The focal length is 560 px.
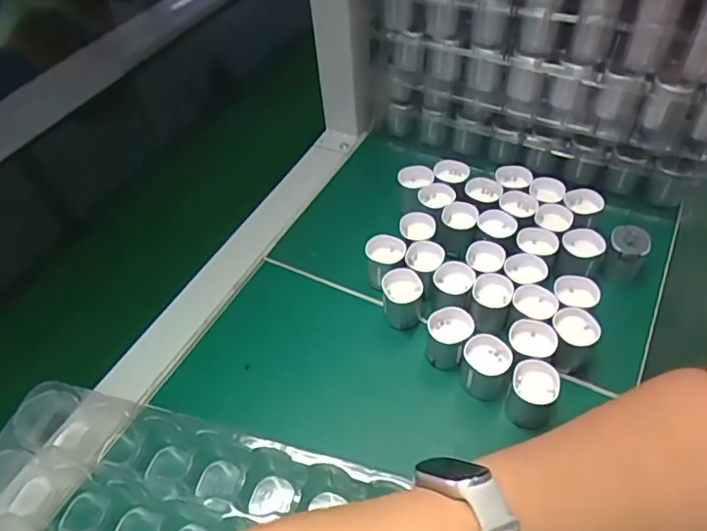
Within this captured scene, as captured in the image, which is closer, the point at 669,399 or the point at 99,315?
the point at 669,399

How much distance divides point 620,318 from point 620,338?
16 millimetres

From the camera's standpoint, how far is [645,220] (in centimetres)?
48.0

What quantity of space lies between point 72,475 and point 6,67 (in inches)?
49.76

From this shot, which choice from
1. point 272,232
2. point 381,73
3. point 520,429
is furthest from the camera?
point 272,232

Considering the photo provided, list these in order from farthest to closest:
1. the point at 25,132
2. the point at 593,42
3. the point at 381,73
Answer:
the point at 25,132, the point at 381,73, the point at 593,42

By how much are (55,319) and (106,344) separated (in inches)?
5.11

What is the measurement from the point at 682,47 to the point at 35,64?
4.393ft

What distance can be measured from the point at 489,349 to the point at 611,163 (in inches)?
8.55

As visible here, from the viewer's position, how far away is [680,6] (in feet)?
1.262

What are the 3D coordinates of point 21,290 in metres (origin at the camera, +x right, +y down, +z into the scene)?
(-0.724, 0.054, 1.234)

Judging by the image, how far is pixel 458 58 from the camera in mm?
475

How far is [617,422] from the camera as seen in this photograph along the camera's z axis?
12.21 inches

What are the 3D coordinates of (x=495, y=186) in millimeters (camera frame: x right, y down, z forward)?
(120, -66, 478)

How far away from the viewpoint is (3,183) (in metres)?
1.113

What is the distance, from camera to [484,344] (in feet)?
1.248

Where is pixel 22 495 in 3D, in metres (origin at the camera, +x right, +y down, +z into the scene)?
(-0.214, 0.149, 0.365)

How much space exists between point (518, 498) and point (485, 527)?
0.031m

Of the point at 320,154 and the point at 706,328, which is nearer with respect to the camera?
the point at 320,154

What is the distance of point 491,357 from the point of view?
38.1cm

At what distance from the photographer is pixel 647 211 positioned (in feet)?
1.601

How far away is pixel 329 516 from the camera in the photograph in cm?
23.9
